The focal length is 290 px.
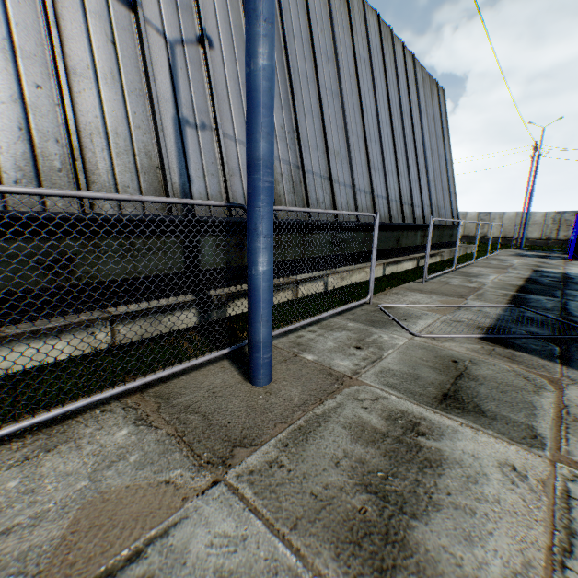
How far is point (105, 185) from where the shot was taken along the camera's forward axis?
4.99 metres

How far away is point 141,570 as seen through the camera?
5.52 feet

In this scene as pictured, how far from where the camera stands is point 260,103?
114 inches

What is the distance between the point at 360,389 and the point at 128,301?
4.12 metres

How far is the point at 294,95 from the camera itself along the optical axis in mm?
8629

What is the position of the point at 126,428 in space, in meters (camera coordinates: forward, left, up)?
(2.81, 1.55, -1.33)

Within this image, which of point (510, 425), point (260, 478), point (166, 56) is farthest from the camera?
point (166, 56)

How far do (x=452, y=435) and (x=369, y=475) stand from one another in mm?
1025

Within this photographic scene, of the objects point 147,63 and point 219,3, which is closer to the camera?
point 147,63

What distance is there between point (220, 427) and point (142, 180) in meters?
4.69

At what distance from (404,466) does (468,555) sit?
68 cm

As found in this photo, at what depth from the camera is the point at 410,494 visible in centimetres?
219

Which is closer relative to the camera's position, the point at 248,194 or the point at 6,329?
the point at 248,194

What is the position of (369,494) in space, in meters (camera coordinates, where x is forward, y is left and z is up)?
(2.18, -0.59, -1.52)

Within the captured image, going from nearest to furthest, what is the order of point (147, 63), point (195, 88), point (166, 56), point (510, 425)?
1. point (510, 425)
2. point (147, 63)
3. point (166, 56)
4. point (195, 88)

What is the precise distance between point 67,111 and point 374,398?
6090mm

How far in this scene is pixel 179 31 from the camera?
6.16 meters

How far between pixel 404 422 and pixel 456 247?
11548 millimetres

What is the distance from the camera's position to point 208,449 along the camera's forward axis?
8.44ft

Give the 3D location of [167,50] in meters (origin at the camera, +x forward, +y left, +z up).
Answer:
(5.96, 2.46, 4.86)

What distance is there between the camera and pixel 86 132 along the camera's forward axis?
484cm

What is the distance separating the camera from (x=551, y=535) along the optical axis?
1.92 metres

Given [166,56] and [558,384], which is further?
[166,56]
